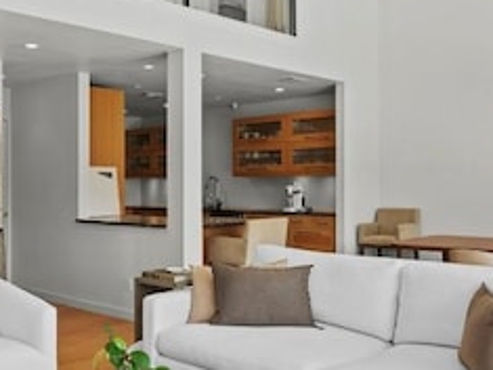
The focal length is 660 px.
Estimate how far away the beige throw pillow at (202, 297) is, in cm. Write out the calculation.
Edge pixels: (203, 265), (202, 323)
Actual size ≈ 33.2 cm
Apparent size = √((203 - 202)² + (323 - 265)²) = 58 px
Depth = focal length · actual size / apparent size = 660 · 33.2 / 58 = 377.8 cm
